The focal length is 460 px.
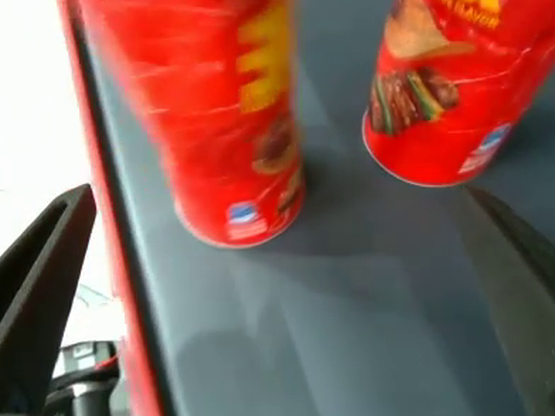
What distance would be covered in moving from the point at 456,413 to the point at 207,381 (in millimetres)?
109

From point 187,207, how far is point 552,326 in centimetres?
14.7

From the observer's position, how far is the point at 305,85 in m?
0.277

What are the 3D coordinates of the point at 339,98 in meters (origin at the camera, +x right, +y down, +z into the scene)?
(0.035, -0.063, 0.273)

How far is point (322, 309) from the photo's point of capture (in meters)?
0.222

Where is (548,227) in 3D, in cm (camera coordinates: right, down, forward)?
(13.2, 0.9, 23.8)

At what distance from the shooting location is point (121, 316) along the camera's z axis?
0.221 metres

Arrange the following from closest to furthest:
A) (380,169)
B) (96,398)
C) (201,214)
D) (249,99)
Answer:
(249,99) → (201,214) → (380,169) → (96,398)

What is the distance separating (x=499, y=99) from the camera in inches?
7.06

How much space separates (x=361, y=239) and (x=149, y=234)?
0.109 meters

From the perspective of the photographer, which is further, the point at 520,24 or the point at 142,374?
the point at 142,374

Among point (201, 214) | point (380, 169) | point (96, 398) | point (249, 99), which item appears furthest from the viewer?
point (96, 398)

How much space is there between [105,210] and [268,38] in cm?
15.5

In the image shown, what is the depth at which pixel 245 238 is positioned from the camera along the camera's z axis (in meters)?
0.222

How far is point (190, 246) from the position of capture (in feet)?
0.771

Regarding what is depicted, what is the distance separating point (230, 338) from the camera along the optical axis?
0.216 m

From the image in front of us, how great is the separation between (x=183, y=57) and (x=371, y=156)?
0.520ft

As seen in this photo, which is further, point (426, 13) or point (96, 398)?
point (96, 398)

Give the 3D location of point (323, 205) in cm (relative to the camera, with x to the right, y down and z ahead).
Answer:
(2.3, -0.1, 24.4)

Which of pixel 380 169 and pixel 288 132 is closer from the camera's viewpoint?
pixel 288 132

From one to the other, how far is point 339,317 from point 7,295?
16.1 cm

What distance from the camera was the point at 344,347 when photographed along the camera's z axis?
0.704ft

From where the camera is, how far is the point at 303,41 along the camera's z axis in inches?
11.48
